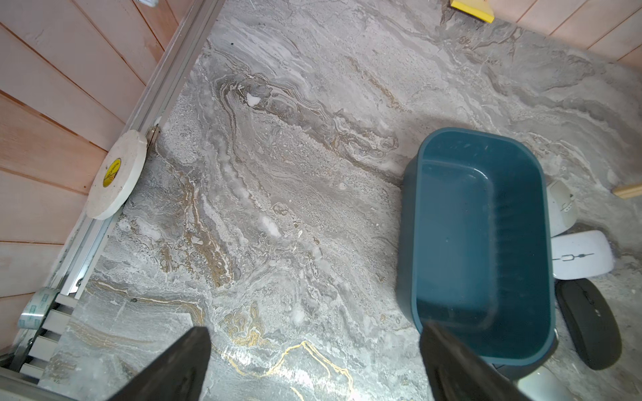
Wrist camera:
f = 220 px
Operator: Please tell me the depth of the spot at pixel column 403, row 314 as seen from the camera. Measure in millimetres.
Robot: 280
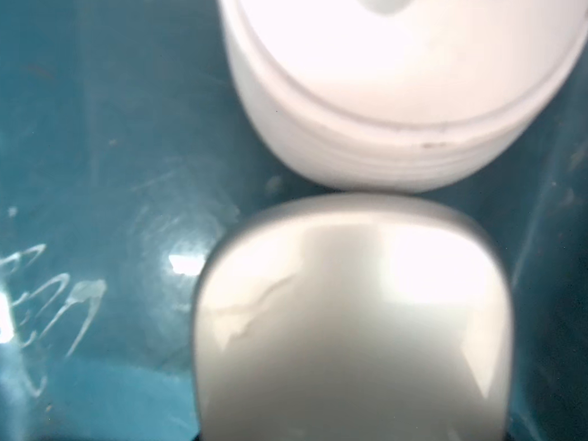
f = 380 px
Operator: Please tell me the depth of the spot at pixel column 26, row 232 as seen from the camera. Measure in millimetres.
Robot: 96
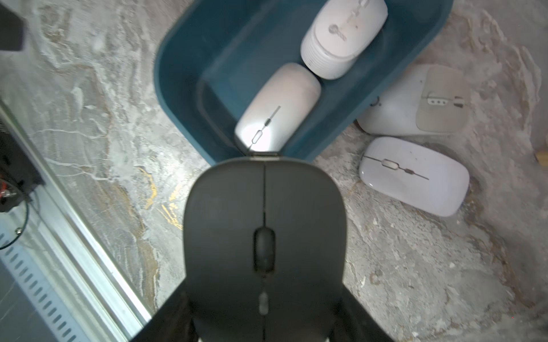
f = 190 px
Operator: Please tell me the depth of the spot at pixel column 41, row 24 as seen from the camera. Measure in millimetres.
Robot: 255
